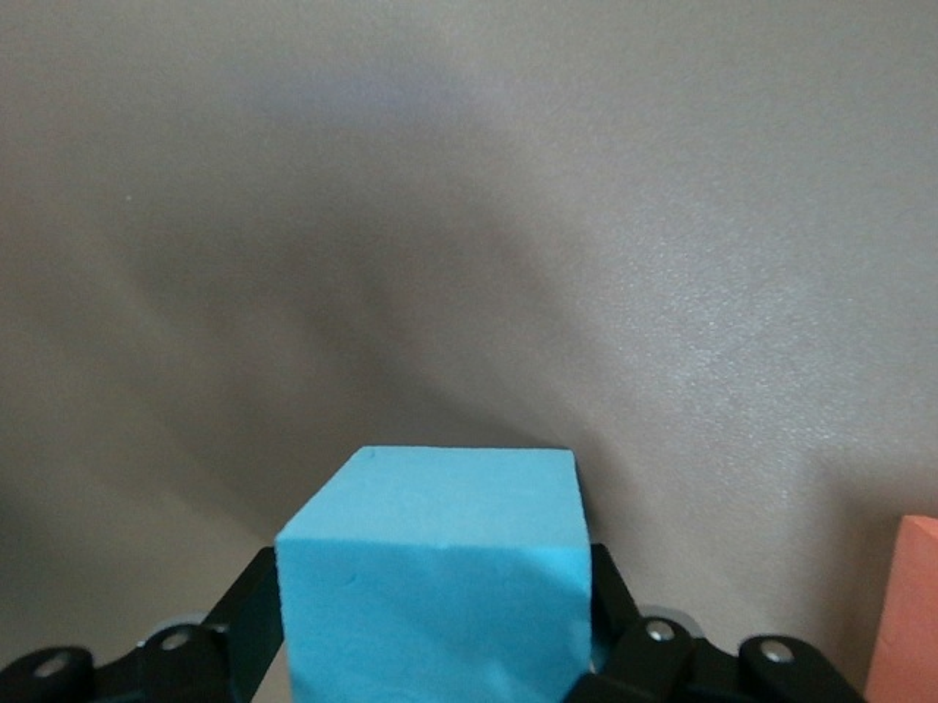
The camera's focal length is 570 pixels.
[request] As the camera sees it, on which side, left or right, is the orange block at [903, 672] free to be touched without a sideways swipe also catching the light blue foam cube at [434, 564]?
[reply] right
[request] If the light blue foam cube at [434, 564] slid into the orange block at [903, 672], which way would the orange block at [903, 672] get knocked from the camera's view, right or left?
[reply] right
